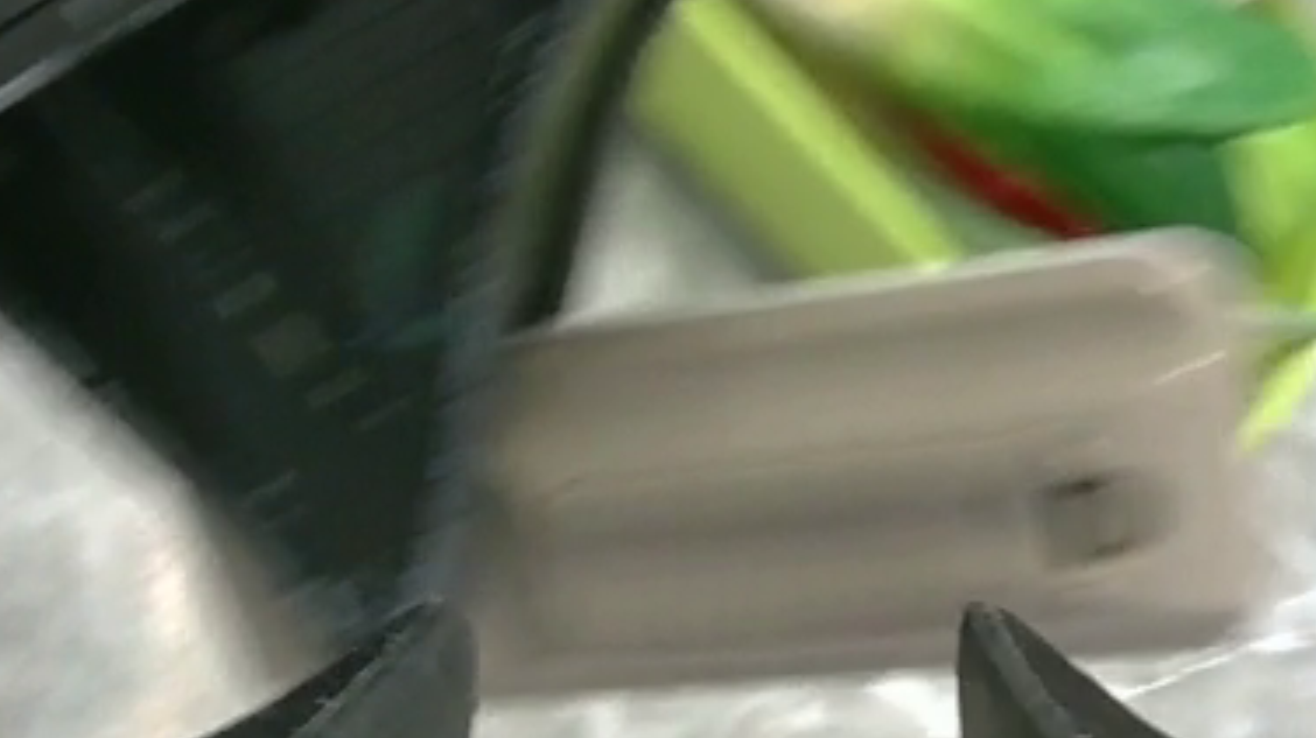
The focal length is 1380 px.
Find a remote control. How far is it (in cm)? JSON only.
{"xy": [873, 498], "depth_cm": 15.2}
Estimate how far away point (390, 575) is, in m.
0.16
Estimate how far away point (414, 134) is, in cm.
13.4
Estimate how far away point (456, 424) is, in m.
0.15
